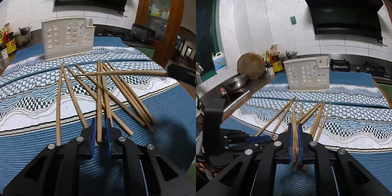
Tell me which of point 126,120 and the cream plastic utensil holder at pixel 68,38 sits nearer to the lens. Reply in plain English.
The closer one is point 126,120.
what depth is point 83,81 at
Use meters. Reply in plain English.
The depth is 0.211 metres.
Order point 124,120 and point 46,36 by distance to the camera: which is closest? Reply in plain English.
The nearer one is point 124,120.
